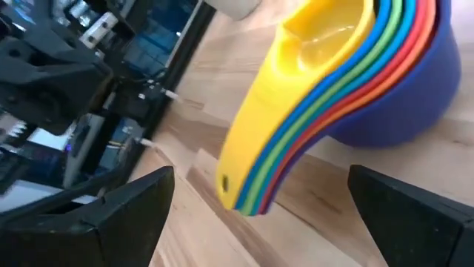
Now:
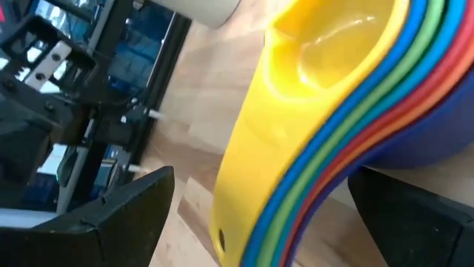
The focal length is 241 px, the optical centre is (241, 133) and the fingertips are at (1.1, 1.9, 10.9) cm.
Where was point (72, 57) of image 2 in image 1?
[117, 26]
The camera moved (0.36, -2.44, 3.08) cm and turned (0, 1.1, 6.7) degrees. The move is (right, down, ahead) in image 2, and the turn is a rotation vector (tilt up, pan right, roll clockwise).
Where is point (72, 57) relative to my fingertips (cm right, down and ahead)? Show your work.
Match in image 1: (117, 26)
Lens distortion: small
With the camera's turn undone = (117, 26) rotated by (0, -1.1, -6.7) degrees = (99, 40)
Disparity in x = 99 − 72 = 27 px
Pixels from centre = 99 − 241 = -142 px
Depth = (focal length × move right − pixels from centre × move ahead) ÷ disparity = (241 × 0.36 − (-142) × 3.08) ÷ 27 = (86.76 − (-437.36)) ÷ 27 = 524.12 ÷ 27 = 19.4 cm
Right of the camera ≈ -13.8 cm
Down from the camera ≈ -6.2 cm
Offset = (right, down, depth) − fingertips = (-13.8, -6.2, 19.4) − (1.1, 1.9, 10.9) = (-14.9, -8.1, 8.5) cm
Between the fingers? no
